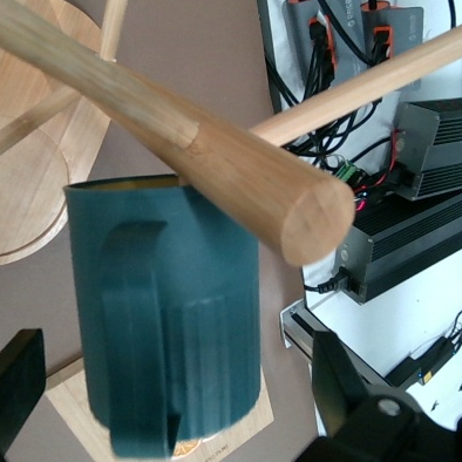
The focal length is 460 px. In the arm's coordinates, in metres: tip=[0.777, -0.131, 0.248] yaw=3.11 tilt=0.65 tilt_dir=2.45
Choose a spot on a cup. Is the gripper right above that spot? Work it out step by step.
Cup: at (168, 308)
Going straight down, the gripper lands at: (178, 357)
Gap right in the image ≈ -0.002 m
Gap up in the image ≈ 0.024 m
Image right, in the arm's axes = (cos(yaw), sin(yaw)) = (cos(3.11), sin(3.11)) = (-1.000, 0.032)
Image up, in the arm's axes = (-sin(yaw), cos(yaw)) = (-0.032, -1.000)
Move = gap right * image right + gap up * image up = -0.002 * (-1.000, 0.032) + 0.024 * (-0.032, -1.000) = (0.001, -0.024) m
Target = tip + move = (0.777, -0.131) + (0.001, -0.024) = (0.778, -0.155) m
Distance to move = sqrt(0.001^2 + (-0.024)^2) = 0.024 m
Lined up (within 0.02 m)? 0.024 >= 0.02, so no
